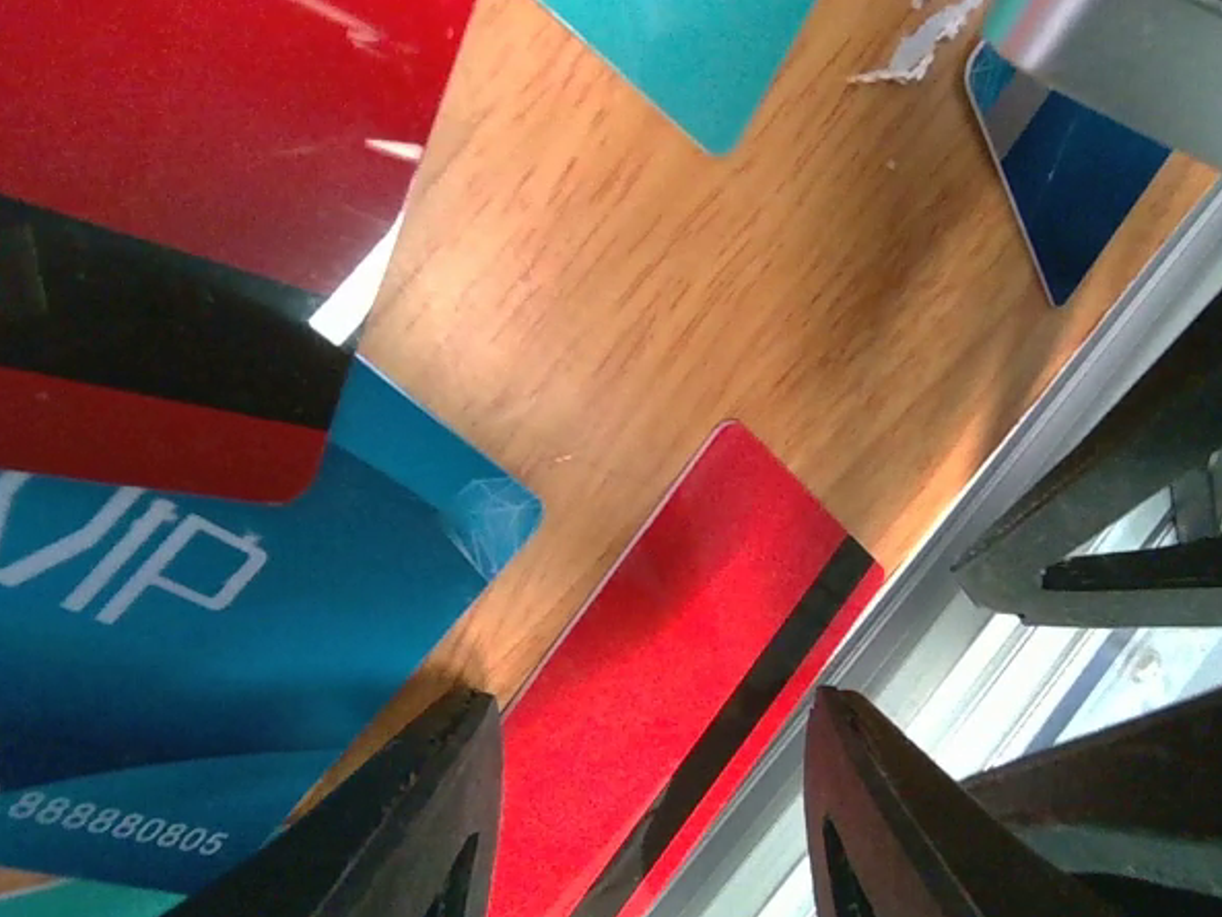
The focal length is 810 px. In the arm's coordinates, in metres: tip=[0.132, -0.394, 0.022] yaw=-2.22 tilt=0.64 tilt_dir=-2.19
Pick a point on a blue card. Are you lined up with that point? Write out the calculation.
Blue card: pixel (701, 31)
Going straight down, the gripper lands at: (593, 672)
Error right in the picture ≈ 0.014 m
Error up in the picture ≈ 0.074 m
Picture right, in the arm's axes = (cos(yaw), sin(yaw)) = (cos(-2.22), sin(-2.22)) = (-0.605, -0.797)
Picture up, in the arm's axes = (-sin(yaw), cos(yaw)) = (0.797, -0.605)
Move = error right * picture right + error up * picture up = 0.014 * (-0.605, -0.797) + 0.074 * (0.797, -0.605) = (0.051, -0.056) m
Goal = tip + move = (0.132, -0.394) + (0.051, -0.056) = (0.183, -0.450) m
Length of the move = sqrt(0.051^2 + (-0.056)^2) = 0.076 m
Lined up (within 0.02 m)? 0.076 >= 0.02, so no
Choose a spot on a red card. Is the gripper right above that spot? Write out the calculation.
Red card: pixel (650, 711)
Going straight down, the gripper lands at: (593, 672)
Error right in the picture ≈ 0.009 m
Error up in the picture ≈ -0.012 m
Picture right, in the arm's axes = (cos(yaw), sin(yaw)) = (cos(-2.22), sin(-2.22)) = (-0.605, -0.797)
Picture up, in the arm's axes = (-sin(yaw), cos(yaw)) = (0.797, -0.605)
Move = error right * picture right + error up * picture up = 0.009 * (-0.605, -0.797) + (-0.012) * (0.797, -0.605) = (-0.015, 0.000) m
Goal = tip + move = (0.132, -0.394) + (-0.015, 0.000) = (0.117, -0.394) m
Length of the move = sqrt((-0.015)^2 + 0.000^2) = 0.015 m
Lined up (within 0.02 m)? 0.015 < 0.02, so yes
